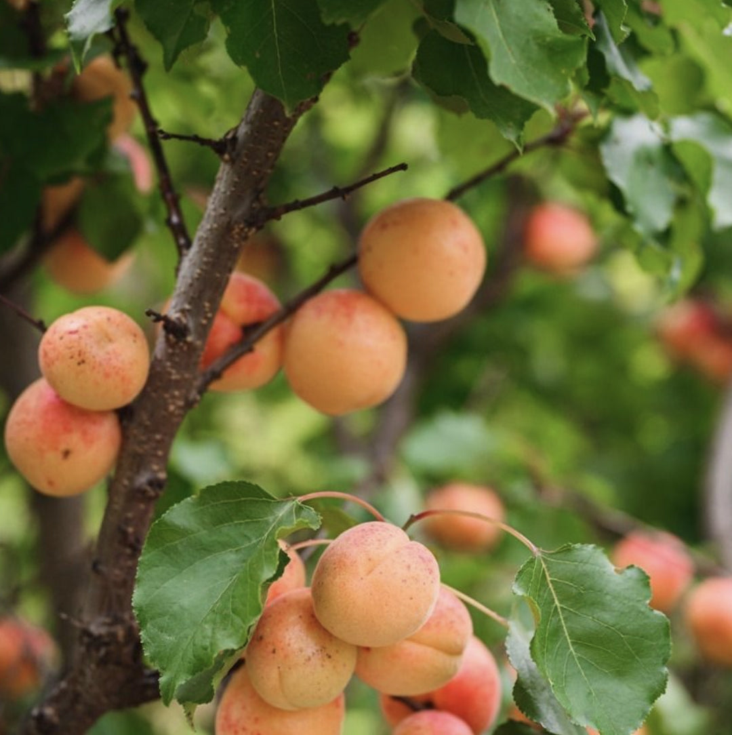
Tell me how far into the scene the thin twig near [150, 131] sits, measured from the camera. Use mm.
I'd estimate 571 mm.
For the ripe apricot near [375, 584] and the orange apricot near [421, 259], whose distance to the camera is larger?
That's the orange apricot.
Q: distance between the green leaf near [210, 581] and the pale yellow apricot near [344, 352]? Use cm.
Looks like 11.8 cm.
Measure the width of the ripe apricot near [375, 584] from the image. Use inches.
1.7 in
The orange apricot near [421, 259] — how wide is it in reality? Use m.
Just about 0.047 m.
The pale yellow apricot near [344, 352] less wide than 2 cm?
No.
